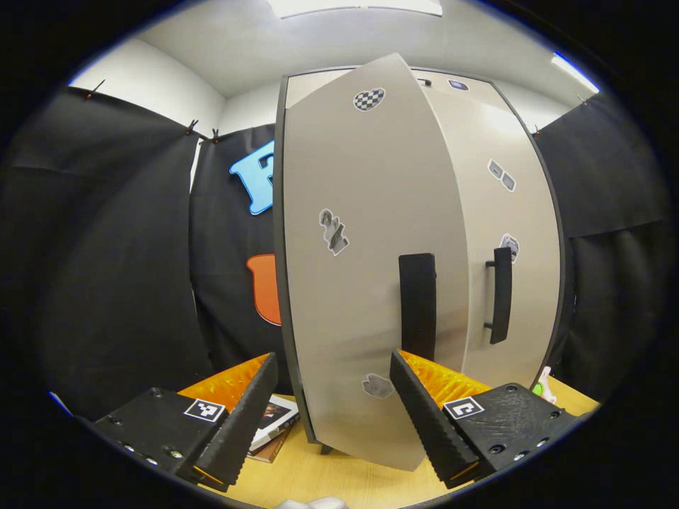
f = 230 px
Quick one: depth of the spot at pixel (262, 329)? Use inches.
33.1 inches

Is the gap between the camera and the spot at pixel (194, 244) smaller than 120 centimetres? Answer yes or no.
yes

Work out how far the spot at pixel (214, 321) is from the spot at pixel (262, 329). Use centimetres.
22.5 centimetres

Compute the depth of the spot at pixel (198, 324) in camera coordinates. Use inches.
30.6 inches

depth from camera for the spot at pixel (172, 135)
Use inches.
24.3 inches

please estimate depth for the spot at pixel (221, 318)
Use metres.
0.824 metres

